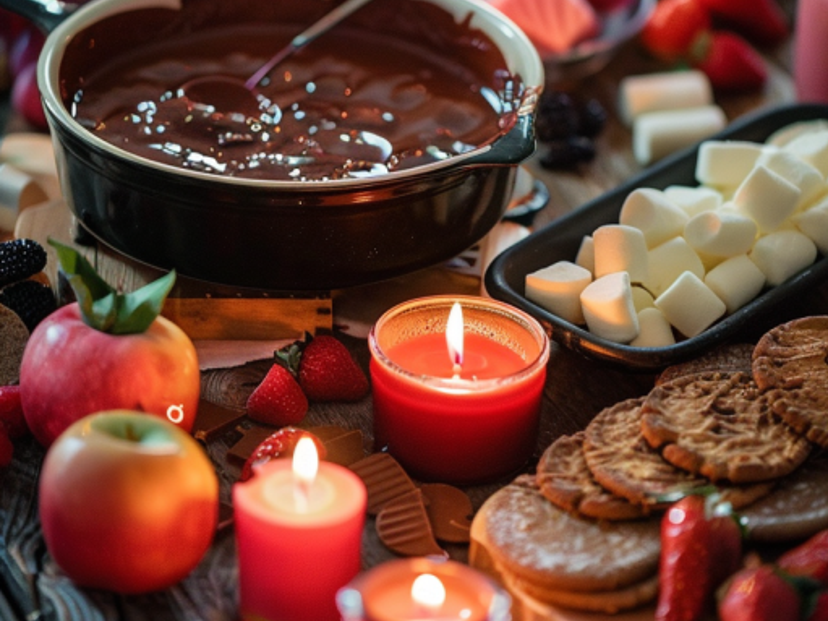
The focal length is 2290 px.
(1) Which has the larger distance to the camera, the round cookie at column 566, row 543 or the white marshmallow pile at column 729, row 229? Format: JSON
Solution: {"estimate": "white marshmallow pile"}
(2) Which has the larger distance to the camera, the glass candle holder at column 456, row 394 or the melted chocolate at column 303, row 101? Format: JSON
Solution: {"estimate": "melted chocolate"}
(3) Which has the larger distance to the camera, the spot at pixel column 298, row 344 or the lit candle at column 297, row 542? Format: JSON
Solution: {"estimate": "spot at pixel column 298, row 344"}
(4) Which has the larger distance to the camera, the spot at pixel column 404, row 59 or the spot at pixel column 159, row 526? Format: JSON
Solution: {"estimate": "spot at pixel column 404, row 59"}
(5) please estimate depth for the spot at pixel column 10, row 166
[cm] Format: JSON
Solution: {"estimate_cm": 112.9}
(6) Measure the white marshmallow pile at column 729, row 229 to the lit candle at column 297, row 542, straight line. [cm] Format: JSON
Solution: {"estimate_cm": 26.7}
(7) distance the glass candle holder at column 456, row 394 and the melted chocolate at column 303, row 101
[cm] Format: JSON
Solution: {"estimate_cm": 21.0}
(8) I want to know how far the spot at pixel column 298, row 344 is from the spot at pixel column 404, row 59. [cm] Format: JSON
Solution: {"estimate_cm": 17.4}
